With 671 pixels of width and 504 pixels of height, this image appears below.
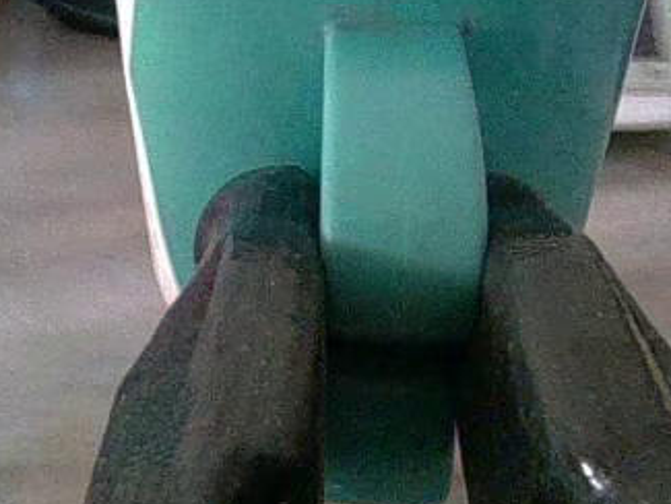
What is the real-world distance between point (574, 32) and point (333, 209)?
0.045 m

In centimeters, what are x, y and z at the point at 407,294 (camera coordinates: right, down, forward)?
(0.6, 0.4, 7.4)

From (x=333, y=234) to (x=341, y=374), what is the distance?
1.4cm

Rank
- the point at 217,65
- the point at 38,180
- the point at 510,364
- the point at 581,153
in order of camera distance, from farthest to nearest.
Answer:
the point at 38,180 → the point at 581,153 → the point at 217,65 → the point at 510,364

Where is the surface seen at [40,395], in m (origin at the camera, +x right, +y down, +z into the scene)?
(-0.087, 0.042, 0.247)

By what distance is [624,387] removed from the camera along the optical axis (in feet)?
0.209

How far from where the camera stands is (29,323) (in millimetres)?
275

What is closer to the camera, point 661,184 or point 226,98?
point 226,98

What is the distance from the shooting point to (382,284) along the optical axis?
0.074 m

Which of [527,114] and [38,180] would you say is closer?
[527,114]

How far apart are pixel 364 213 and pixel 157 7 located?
0.046 meters

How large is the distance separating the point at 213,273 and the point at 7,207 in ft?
0.968

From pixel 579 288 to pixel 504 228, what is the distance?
1.0 centimetres

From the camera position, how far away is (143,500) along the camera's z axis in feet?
0.191

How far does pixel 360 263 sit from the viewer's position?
74mm

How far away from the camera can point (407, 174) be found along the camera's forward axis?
75 millimetres

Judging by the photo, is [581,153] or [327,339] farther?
[581,153]

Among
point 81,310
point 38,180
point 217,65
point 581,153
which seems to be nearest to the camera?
point 217,65

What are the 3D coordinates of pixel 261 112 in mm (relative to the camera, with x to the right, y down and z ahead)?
(-9, -17, 100)

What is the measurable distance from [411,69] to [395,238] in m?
0.020

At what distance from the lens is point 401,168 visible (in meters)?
0.076

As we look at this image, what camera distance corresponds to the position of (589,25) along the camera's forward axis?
0.101 meters

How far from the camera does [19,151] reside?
384 mm
